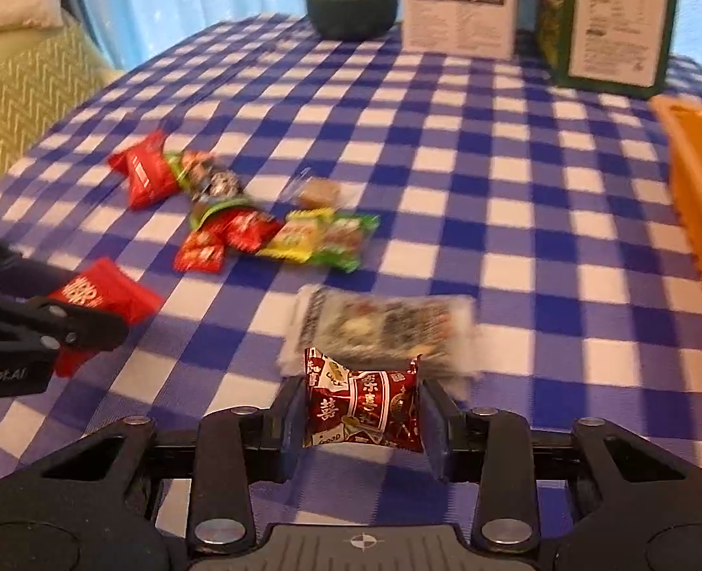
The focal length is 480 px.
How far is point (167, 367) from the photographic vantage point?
0.231 meters

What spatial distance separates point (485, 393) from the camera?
20.8 cm

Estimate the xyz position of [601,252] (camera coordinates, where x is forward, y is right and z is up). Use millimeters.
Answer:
(268, 151, 19)

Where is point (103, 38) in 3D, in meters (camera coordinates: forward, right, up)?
(1.217, -0.762, 0.744)

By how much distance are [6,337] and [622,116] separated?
1.565 ft

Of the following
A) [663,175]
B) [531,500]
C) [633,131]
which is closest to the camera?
[531,500]

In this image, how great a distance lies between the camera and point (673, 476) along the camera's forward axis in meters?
0.065

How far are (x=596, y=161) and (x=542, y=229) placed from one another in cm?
10.8

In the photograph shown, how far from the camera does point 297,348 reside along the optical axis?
214mm

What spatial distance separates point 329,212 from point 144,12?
1215 millimetres

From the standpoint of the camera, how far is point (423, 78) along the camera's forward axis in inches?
18.32

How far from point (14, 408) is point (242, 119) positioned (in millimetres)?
306

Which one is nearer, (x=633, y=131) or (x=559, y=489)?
(x=559, y=489)

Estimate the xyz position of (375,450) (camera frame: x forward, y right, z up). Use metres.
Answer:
(0.193, 0.010, -0.068)

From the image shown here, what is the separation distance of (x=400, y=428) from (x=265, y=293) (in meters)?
0.144

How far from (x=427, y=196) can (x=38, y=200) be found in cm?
32.4

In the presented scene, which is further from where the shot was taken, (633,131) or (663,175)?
(633,131)

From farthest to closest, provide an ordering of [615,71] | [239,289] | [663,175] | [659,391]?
[615,71]
[663,175]
[239,289]
[659,391]

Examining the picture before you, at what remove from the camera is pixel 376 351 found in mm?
206

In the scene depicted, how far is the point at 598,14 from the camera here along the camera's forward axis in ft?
1.239

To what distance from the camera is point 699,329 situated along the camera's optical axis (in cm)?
21.8

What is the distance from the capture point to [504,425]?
89 millimetres
